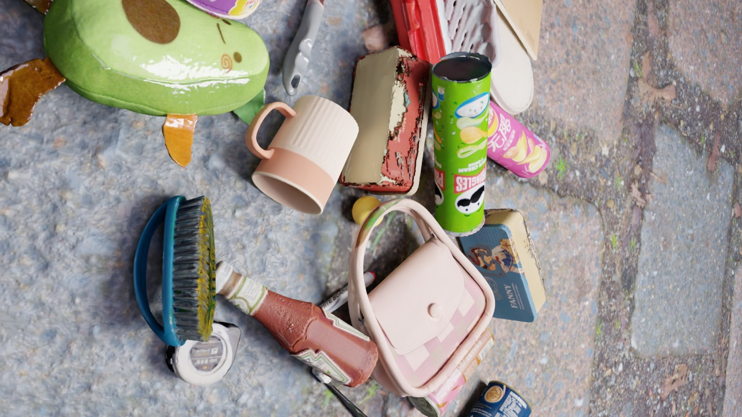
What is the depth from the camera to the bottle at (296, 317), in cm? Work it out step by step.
Edge pixels: (215, 273), (373, 368)
Real size across the line of sight ≈ 19.9 cm
Size in the image = sqrt((373 - 215)^2 + (368 - 273)^2) = 184 px
Focal length ≈ 530 px
Depth = focal length * real size / size in the image = 530 * 19.9 / 184 = 57.3 cm
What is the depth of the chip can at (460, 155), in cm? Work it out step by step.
Edge pixels: (460, 51), (460, 236)
Real size across the line of sight ≈ 23.4 cm
Size in the image = 236 - 51 = 185 px
Depth = focal length * real size / size in the image = 530 * 23.4 / 185 = 67.0 cm
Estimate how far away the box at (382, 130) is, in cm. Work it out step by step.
Edge pixels: (397, 46), (378, 195)
Real size across the line of sight ≈ 18.0 cm
Size in the image = sqrt((397 - 378)^2 + (195 - 46)^2) = 150 px
Depth = focal length * real size / size in the image = 530 * 18.0 / 150 = 63.6 cm
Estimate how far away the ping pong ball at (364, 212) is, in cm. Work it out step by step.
Edge pixels: (376, 197), (354, 221)
Real size across the line of sight ≈ 4.0 cm
Size in the image = sqrt((376 - 354)^2 + (221 - 197)^2) = 33 px
Depth = focal length * real size / size in the image = 530 * 4.0 / 33 = 64.2 cm
